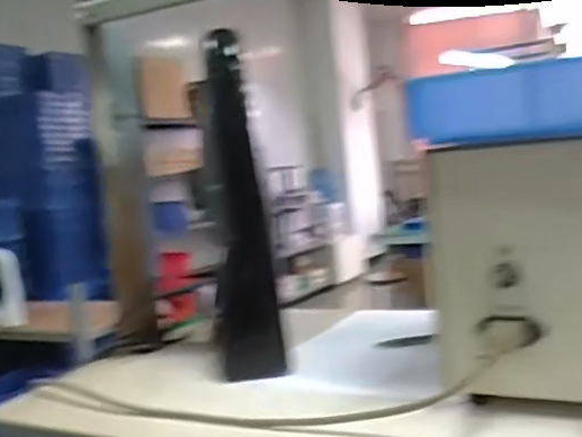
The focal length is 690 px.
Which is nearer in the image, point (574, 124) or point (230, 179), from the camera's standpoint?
point (574, 124)

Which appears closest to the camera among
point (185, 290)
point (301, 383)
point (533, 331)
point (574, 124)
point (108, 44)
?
point (574, 124)

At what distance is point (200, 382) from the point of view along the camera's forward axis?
64.4cm

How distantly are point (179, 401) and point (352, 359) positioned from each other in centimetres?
16.7

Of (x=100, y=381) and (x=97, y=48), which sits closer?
(x=100, y=381)

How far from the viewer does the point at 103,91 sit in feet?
2.492

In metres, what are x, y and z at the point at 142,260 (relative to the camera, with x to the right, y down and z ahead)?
(-0.169, 0.048, 0.793)

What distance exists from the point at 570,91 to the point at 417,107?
0.102 metres

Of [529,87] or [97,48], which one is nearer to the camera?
[529,87]

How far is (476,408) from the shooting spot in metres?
0.512

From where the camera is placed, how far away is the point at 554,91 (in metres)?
0.419

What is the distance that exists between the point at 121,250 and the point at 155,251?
0.144 ft

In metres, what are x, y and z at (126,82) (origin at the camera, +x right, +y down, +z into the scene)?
(-0.183, -0.151, 0.775)

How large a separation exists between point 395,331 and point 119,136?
1.206ft

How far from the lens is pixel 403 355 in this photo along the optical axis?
0.645 meters

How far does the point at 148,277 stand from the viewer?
31.30 inches

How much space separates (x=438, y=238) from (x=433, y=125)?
87 mm

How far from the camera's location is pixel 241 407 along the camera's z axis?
576mm

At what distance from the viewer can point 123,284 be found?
2.526ft

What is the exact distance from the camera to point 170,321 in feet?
2.693

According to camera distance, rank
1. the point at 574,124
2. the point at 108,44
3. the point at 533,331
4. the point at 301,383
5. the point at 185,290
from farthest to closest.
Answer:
the point at 185,290 > the point at 108,44 > the point at 301,383 > the point at 533,331 > the point at 574,124

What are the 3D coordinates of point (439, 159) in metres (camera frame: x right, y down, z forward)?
(0.106, -0.042, 0.492)

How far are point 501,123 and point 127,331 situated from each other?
492 mm
